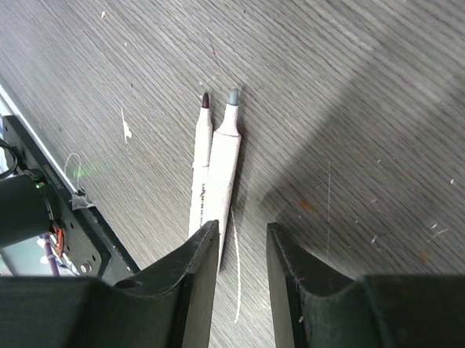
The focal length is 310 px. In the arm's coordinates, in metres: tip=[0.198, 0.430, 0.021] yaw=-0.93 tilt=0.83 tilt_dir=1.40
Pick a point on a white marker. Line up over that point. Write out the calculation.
White marker: at (225, 146)
Spot straight below the gripper: (254, 221)
Error right in the picture ≈ -0.009 m
Error up in the picture ≈ 0.039 m
Picture right, in the arm's axes = (cos(yaw), sin(yaw)) = (cos(-0.93), sin(-0.93)) = (0.598, -0.802)
Picture up, in the arm's axes = (-sin(yaw), cos(yaw)) = (0.802, 0.598)
Move = error right × picture right + error up × picture up = -0.009 × (0.598, -0.802) + 0.039 × (0.802, 0.598) = (0.026, 0.031) m
Target = tip + move = (0.198, 0.430) + (0.026, 0.031) = (0.224, 0.461) m
Length of the move = √(0.026² + 0.031²) = 0.040 m
Lined up already (within 0.02 m)? 0.040 ≥ 0.02, so no
